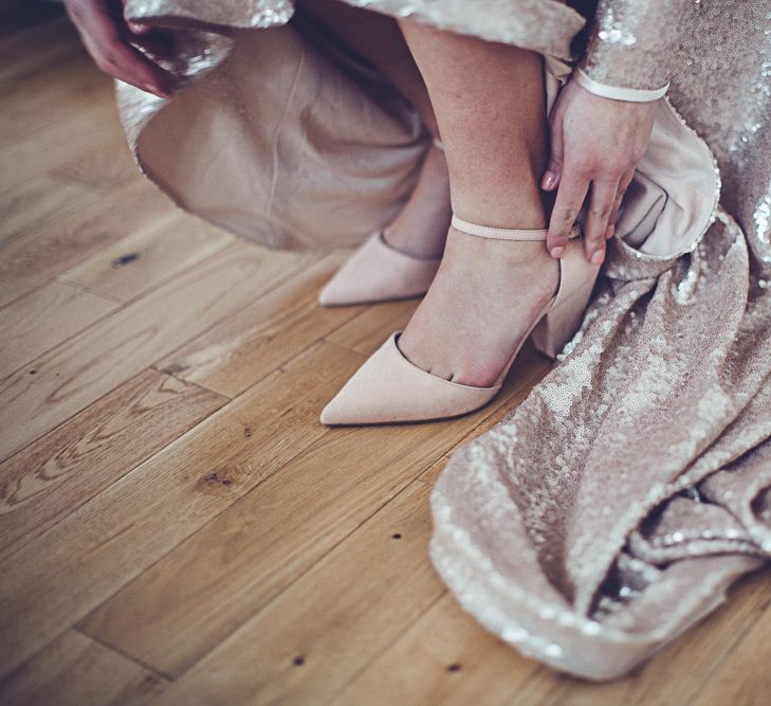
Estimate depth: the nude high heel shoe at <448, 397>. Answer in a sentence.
The depth of the nude high heel shoe at <448, 397> is 1059 mm.
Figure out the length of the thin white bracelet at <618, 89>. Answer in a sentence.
At its longest, the thin white bracelet at <618, 89> measures roughly 61 mm.
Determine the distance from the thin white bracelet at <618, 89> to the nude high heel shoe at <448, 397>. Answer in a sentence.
Taking depth into account, the thin white bracelet at <618, 89> and the nude high heel shoe at <448, 397> are 256 mm apart.
